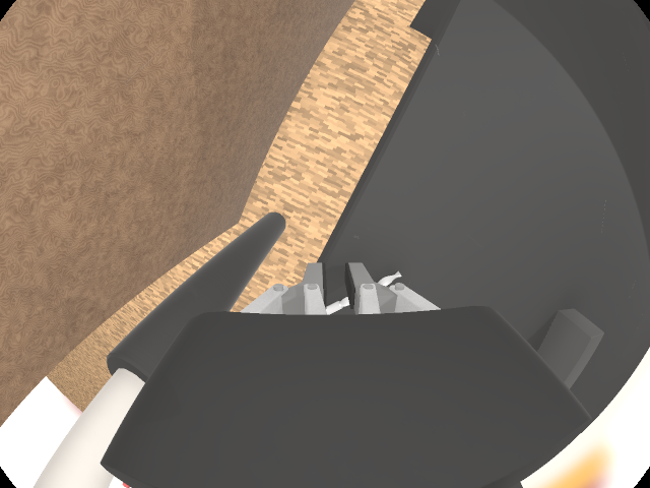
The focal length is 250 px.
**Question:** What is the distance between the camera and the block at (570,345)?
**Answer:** Approximately 132 mm

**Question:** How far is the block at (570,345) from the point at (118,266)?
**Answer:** Approximately 548 mm

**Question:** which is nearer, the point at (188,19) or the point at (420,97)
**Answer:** The point at (420,97)

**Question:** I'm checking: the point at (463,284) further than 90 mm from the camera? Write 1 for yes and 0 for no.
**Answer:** 1

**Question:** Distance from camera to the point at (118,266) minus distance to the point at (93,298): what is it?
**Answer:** Approximately 45 mm

